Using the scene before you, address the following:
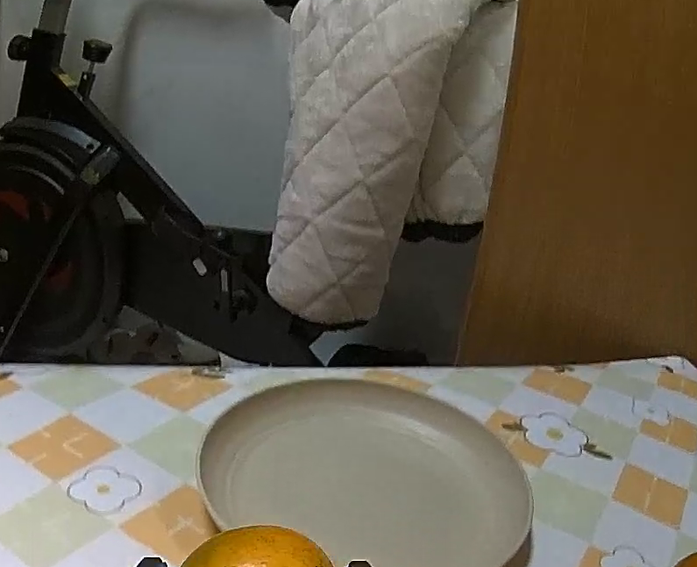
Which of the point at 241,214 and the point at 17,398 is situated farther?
the point at 241,214

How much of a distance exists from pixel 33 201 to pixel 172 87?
0.397 m

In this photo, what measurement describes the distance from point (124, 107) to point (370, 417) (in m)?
1.177

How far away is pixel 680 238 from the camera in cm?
64.5

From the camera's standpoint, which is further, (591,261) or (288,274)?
(288,274)

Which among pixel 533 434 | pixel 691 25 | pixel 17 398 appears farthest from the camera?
pixel 691 25

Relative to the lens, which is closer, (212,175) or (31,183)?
(31,183)

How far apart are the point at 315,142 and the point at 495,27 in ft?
0.968

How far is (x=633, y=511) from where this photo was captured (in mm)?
399

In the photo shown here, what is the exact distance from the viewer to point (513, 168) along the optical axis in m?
0.671

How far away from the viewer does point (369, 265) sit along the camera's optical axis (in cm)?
86.9

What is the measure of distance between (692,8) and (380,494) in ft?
1.856

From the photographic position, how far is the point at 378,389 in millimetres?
451

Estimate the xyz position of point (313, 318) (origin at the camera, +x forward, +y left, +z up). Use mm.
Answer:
(888, 48, -47)

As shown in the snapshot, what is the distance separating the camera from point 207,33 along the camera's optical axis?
50.91 inches

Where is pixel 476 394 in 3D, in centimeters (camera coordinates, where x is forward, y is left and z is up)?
(51.7, -10.4, -8.6)

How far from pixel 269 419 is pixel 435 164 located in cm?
53.0

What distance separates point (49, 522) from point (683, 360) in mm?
652

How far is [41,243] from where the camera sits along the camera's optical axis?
3.859 feet

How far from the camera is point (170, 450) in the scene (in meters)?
0.395

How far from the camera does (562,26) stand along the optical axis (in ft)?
1.986

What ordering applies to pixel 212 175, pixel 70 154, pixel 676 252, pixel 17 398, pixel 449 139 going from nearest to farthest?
1. pixel 17 398
2. pixel 676 252
3. pixel 449 139
4. pixel 70 154
5. pixel 212 175

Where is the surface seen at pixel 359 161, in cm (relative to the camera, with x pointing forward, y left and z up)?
(81.4, -1.7, 15.4)
